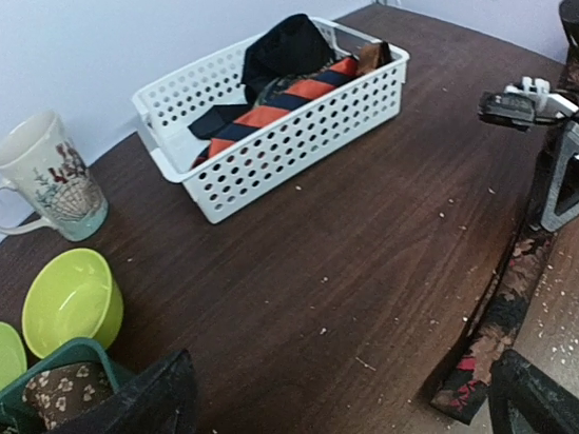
Would the gripper still be short of the mug after advancing 0.088 m in the direction it points? True or false?

true

Where is the patterned fabric @ <62, 392> relative to my fingertips, in my own frame?

0.193 m left, 0.108 m down, 0.029 m forward

left or right of the jaws: the mug

left

